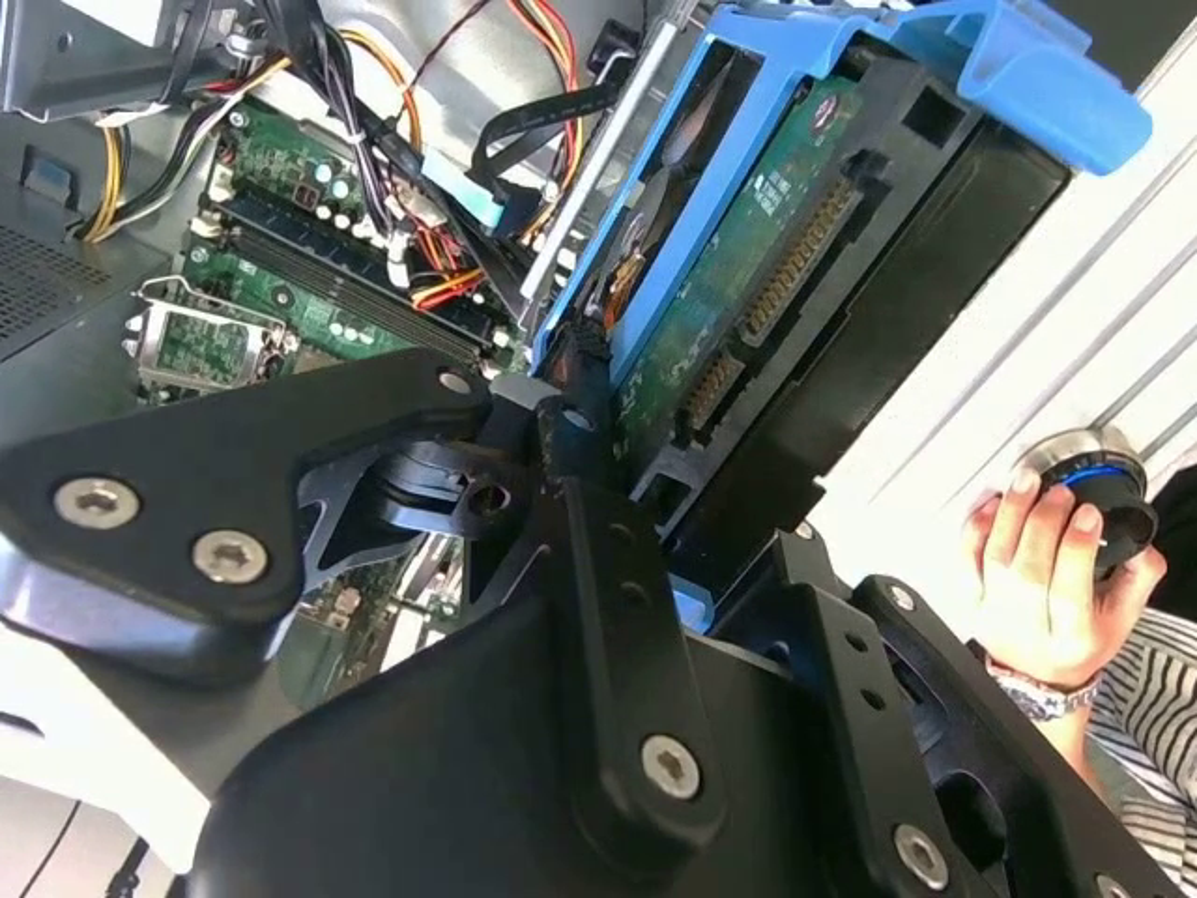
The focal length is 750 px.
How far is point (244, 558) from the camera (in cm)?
6.6
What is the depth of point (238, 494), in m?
0.072
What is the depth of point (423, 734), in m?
0.062
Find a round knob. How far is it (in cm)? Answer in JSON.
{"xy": [1095, 491], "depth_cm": 39.8}
